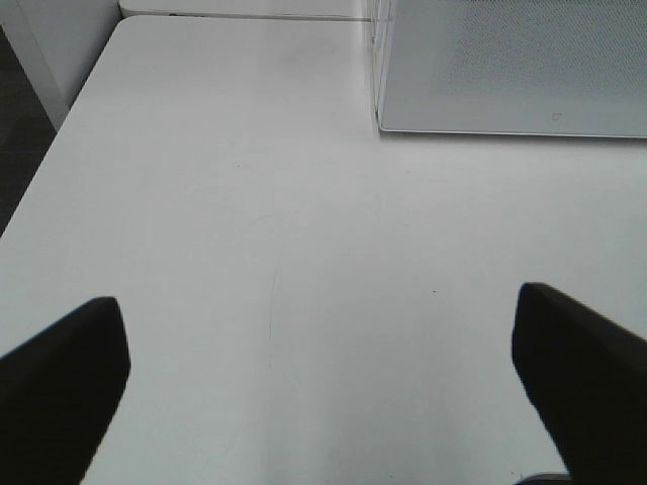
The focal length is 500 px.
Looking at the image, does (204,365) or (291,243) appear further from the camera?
(291,243)

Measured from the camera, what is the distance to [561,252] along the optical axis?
17.51 inches

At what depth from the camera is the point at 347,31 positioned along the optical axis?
0.68 m

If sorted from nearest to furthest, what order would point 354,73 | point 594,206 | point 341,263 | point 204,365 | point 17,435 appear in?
1. point 17,435
2. point 204,365
3. point 341,263
4. point 594,206
5. point 354,73

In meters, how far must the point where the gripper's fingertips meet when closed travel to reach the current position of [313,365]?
0.27

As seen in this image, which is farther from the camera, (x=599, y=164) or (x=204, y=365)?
(x=599, y=164)

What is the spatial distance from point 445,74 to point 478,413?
297 millimetres

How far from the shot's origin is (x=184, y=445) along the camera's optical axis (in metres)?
0.34

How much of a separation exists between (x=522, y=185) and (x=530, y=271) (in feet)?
0.34

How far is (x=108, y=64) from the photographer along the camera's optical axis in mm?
624

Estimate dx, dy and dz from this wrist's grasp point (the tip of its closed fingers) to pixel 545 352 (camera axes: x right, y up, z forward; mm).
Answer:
(48, 3, -12)

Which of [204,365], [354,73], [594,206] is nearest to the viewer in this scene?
[204,365]

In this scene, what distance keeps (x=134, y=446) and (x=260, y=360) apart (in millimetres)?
99

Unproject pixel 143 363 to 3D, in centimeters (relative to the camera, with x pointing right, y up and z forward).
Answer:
(-13.3, -10.6, 37.4)

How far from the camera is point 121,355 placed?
119 millimetres

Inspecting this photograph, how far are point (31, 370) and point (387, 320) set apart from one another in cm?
33.5

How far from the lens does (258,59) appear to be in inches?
25.10

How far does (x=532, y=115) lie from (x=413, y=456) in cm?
35.1

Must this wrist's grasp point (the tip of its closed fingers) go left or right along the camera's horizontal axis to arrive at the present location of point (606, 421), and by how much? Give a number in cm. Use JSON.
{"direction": "right", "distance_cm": 5.1}

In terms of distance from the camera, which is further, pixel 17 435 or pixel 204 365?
pixel 204 365

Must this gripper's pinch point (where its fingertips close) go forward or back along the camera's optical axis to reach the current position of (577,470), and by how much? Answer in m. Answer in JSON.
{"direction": "back", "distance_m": 0.021}

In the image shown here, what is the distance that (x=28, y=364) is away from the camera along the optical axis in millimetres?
87

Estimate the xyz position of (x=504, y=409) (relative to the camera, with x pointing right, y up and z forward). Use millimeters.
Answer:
(130, -134, 356)

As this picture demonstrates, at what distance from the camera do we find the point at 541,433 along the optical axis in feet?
1.14

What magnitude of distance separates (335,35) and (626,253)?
43.9cm

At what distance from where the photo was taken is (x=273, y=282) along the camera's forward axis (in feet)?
1.38

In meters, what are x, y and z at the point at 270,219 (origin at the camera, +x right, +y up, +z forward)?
(-0.048, 0.001, 0.465)
